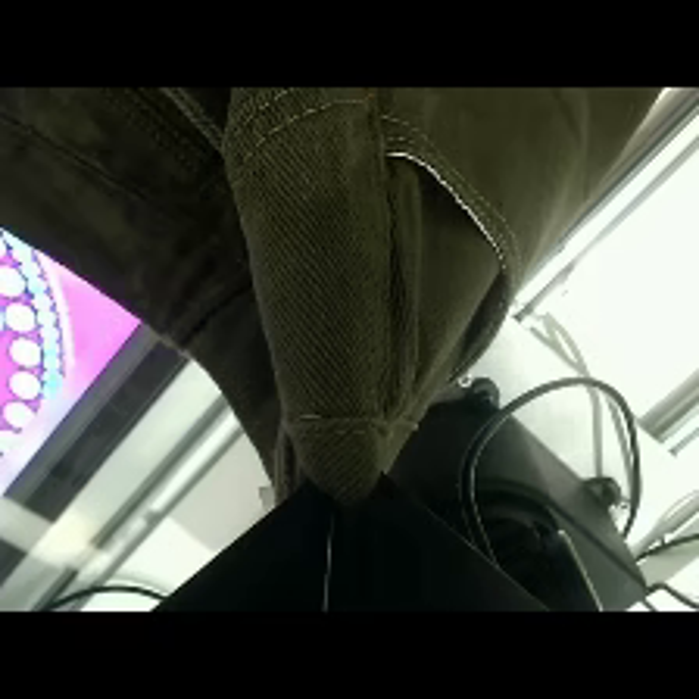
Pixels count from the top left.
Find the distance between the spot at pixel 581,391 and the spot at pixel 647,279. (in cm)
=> 7.0 centimeters
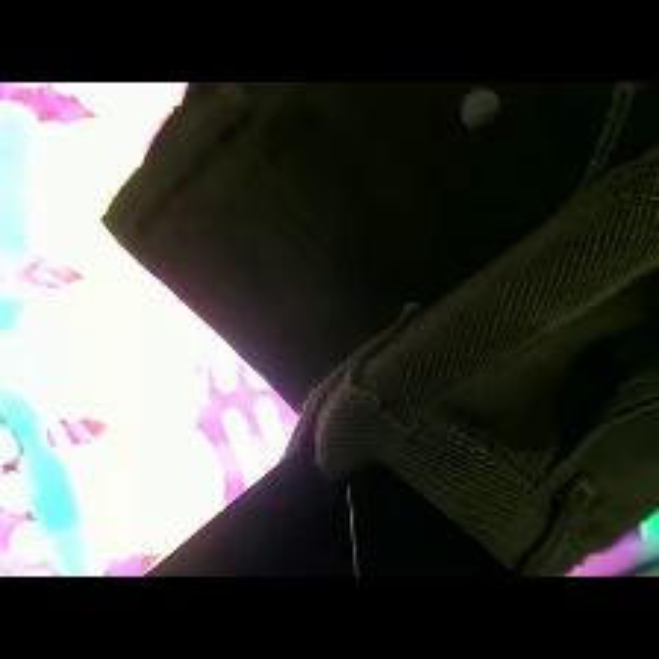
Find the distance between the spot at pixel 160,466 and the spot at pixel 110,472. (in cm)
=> 1.9 centimeters
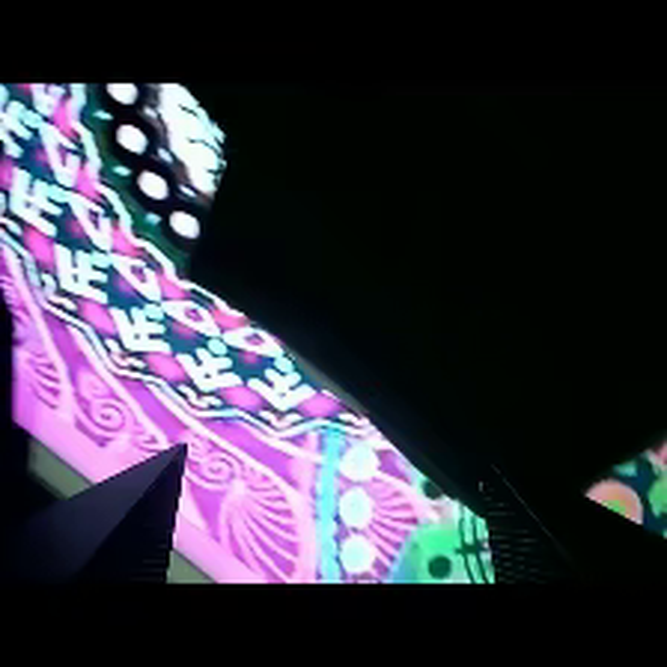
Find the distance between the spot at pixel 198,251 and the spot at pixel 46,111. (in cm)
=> 8.6 centimeters
